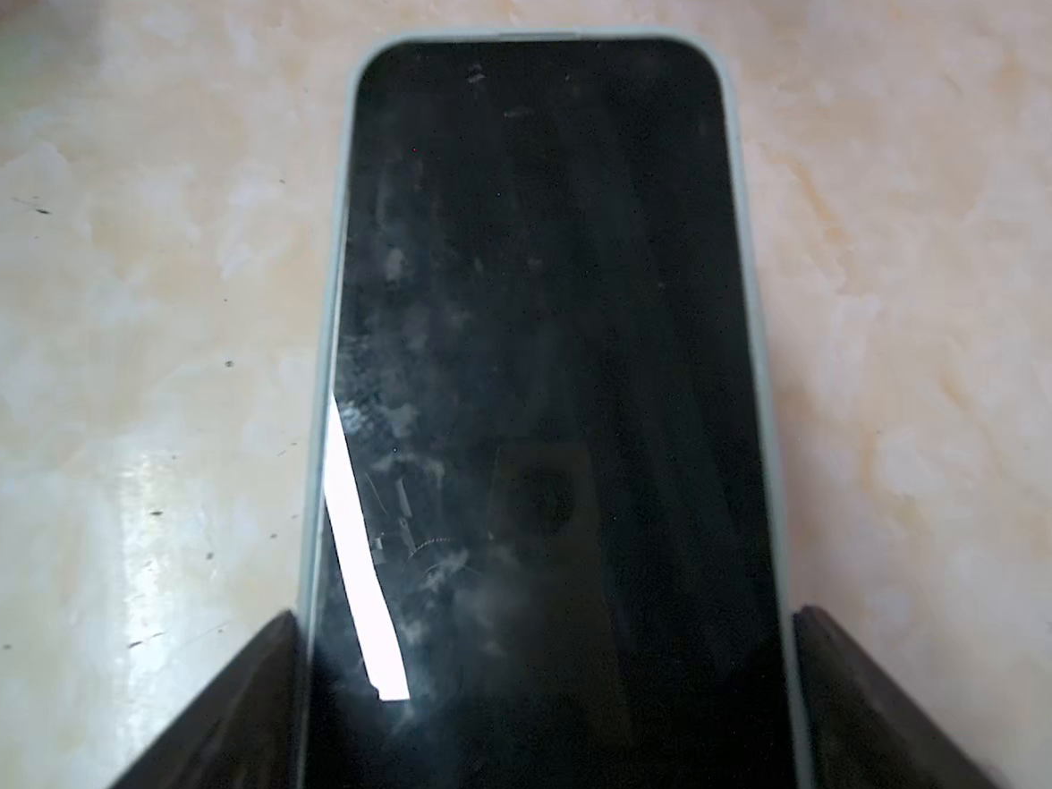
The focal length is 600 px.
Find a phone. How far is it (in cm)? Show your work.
Position in the image: (551, 635)
Endpoints: (323, 449), (772, 449)
Span in pixels = 772 - 323 = 449 px
Actual span ≈ 6.7 cm
Distance from the camera = focal length * actual span / span in pixels = 600 * 6.7 / 449 = 9.0 cm
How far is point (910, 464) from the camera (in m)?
0.237
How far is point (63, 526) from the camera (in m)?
0.182
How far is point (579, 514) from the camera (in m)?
0.087
